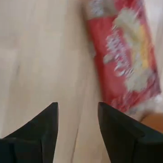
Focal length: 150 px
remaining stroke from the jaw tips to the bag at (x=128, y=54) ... 0.10 m.
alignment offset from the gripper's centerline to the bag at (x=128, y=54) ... Right 0.07 m / up 0.02 m.
